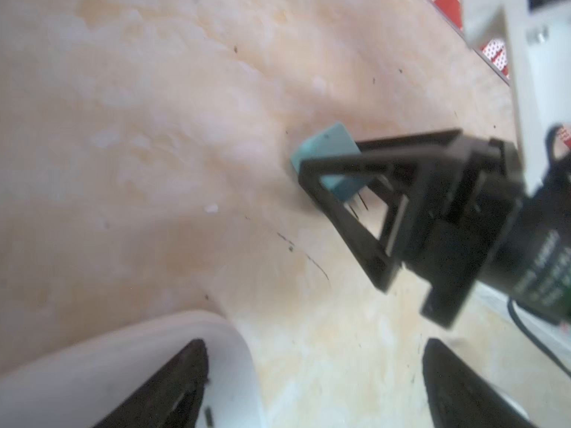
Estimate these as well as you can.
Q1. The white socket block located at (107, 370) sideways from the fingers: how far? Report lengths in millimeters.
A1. Left: 70 mm.

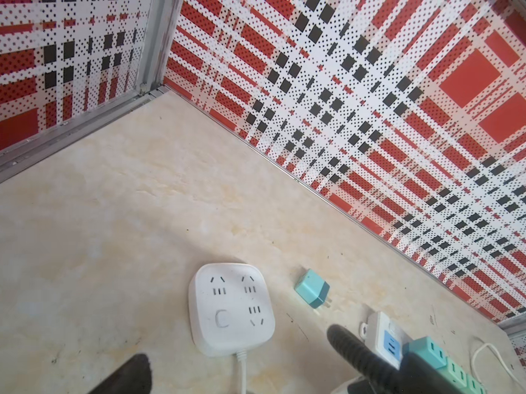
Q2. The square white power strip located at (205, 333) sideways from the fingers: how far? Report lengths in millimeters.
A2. Left: 71 mm.

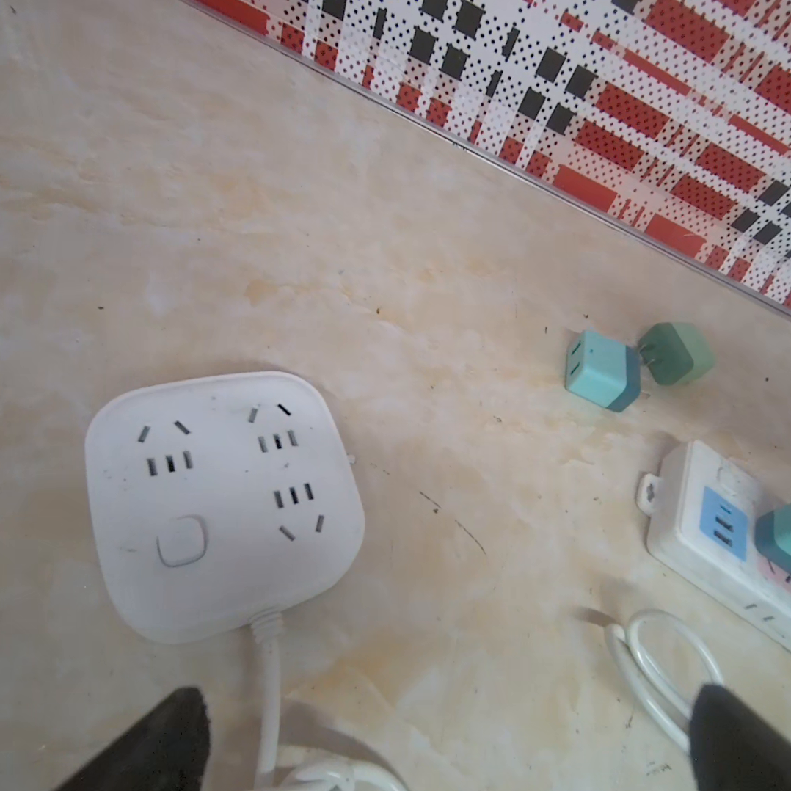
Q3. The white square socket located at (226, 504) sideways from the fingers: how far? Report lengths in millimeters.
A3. Left: 87 mm.

